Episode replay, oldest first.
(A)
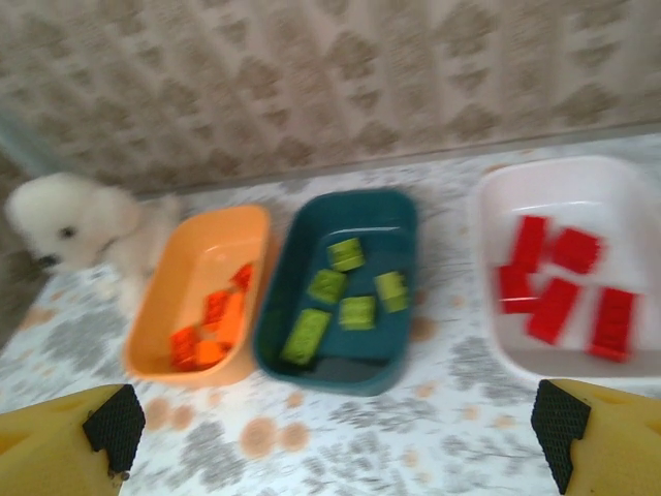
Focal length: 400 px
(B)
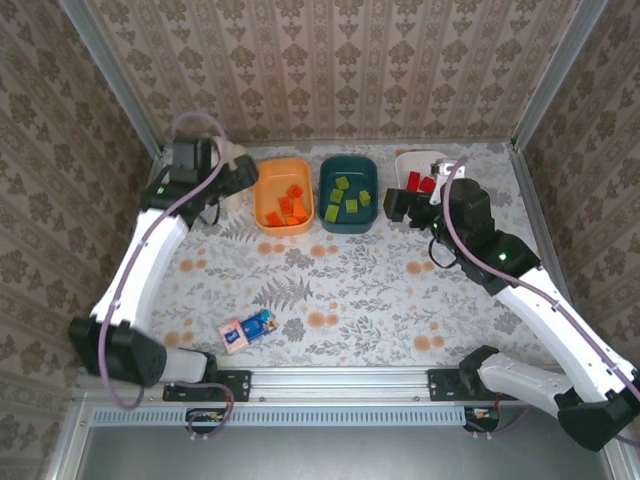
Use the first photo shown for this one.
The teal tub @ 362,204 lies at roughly 51.3 cm from the camera.
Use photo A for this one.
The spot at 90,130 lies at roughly 71.2 cm from the camera.
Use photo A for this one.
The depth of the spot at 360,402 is 41.3 cm.
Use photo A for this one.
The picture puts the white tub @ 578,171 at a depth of 43.4 cm.
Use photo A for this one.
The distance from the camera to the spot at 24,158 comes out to 73.7 cm.
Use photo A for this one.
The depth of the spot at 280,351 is 45.3 cm.
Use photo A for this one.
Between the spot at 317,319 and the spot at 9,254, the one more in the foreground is the spot at 317,319.
